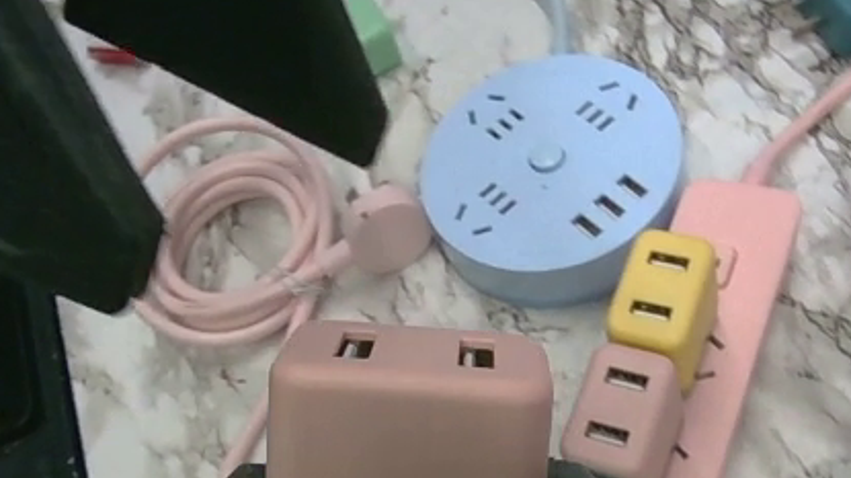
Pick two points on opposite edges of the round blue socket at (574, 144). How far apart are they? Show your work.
True size ≈ 11.2 cm
Endpoints: (467, 279), (635, 69)
Apparent size = √((635 - 467)² + (279 - 69)²) = 269 px
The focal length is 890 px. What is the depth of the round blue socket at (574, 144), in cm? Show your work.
Depth = focal length · true size / apparent size = 890 · 11.2 / 269 = 37.1 cm
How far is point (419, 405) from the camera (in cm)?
12.1
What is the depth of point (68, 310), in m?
0.44
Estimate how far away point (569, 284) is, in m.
0.35
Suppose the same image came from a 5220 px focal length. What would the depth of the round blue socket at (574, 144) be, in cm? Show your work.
Depth = focal length · true size / apparent size = 5220 · 11.2 / 269 = 217.3 cm
